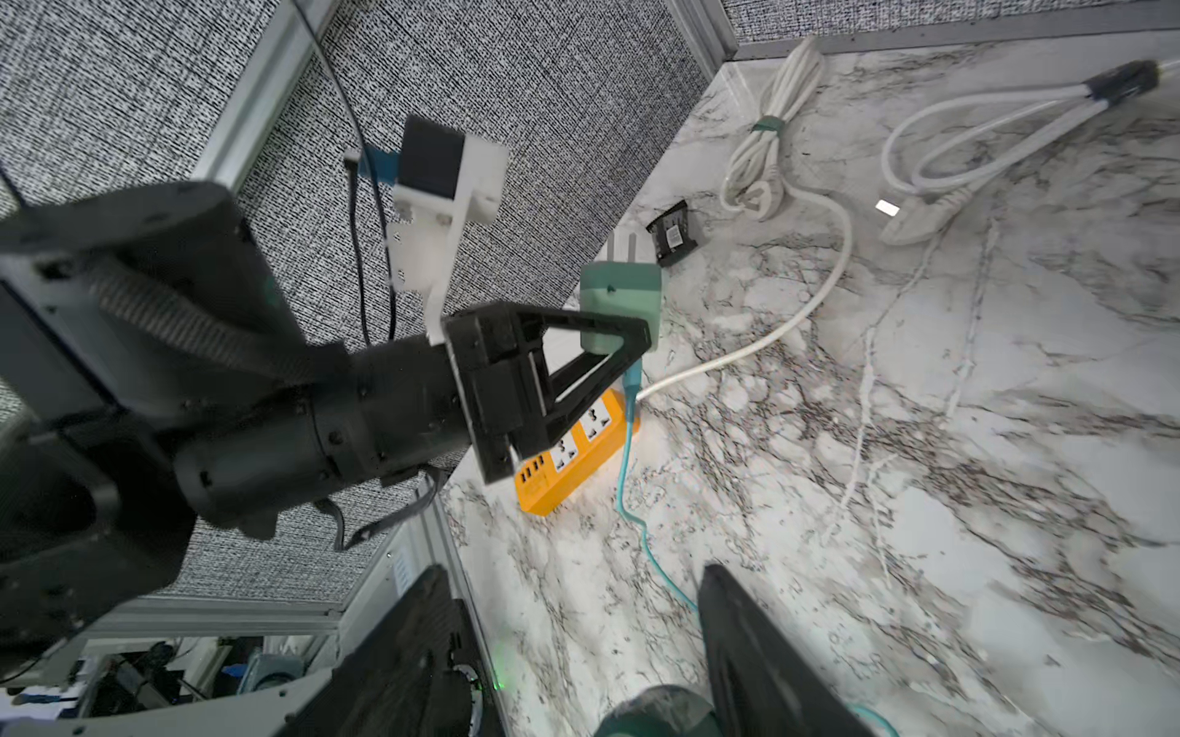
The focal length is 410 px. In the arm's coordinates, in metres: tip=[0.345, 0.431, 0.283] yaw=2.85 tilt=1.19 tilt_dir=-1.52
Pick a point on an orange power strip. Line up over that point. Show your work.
Orange power strip: pixel (550, 474)
Spot straight below the gripper: (849, 639)
Offset right in the image ≈ -0.238 m
Offset up in the image ≈ 0.147 m
Image right, in the arm's axes = (cos(yaw), sin(yaw)) = (cos(2.85), sin(2.85)) = (-0.958, 0.287)
Image up, in the arm's axes = (-sin(yaw), cos(yaw)) = (-0.287, -0.958)
Move = offset right × image right + offset up × image up = -0.238 × (-0.958, 0.287) + 0.147 × (-0.287, -0.958) = (0.186, -0.209) m
Goal = tip + move = (0.345, 0.431) + (0.186, -0.209) = (0.531, 0.222) m
Length of the move = √(0.186² + (-0.209)²) = 0.280 m
Lined up before the move (within 0.02 m)? 0.280 ≥ 0.02, so no
